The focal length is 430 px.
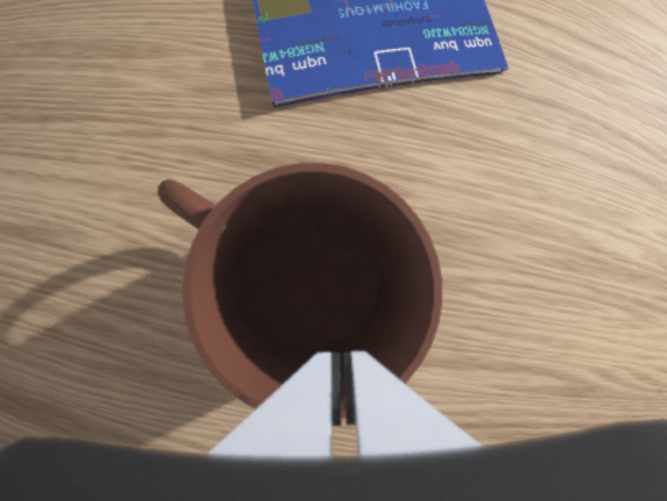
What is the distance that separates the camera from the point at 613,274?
26.3 cm

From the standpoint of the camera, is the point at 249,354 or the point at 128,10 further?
the point at 128,10

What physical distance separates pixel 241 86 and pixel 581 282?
26.1 centimetres

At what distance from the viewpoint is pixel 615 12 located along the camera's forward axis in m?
0.27

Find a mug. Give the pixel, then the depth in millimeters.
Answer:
[305,277], 245 millimeters

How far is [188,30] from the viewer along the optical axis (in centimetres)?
24.6

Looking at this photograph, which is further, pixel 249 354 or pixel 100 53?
pixel 100 53

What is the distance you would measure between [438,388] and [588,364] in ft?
0.39

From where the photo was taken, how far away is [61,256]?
239 mm

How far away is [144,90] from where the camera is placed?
9.60 inches

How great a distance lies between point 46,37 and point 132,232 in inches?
6.74

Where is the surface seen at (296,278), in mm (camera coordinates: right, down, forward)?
(-22, 16, 245)

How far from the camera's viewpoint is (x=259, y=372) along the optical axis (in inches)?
6.50

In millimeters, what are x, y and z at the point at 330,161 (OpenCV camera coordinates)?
(-2, -53, 251)

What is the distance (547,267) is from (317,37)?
0.21 m

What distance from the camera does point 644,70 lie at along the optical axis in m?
0.27

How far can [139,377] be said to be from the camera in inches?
9.52

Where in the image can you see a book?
(366,14)
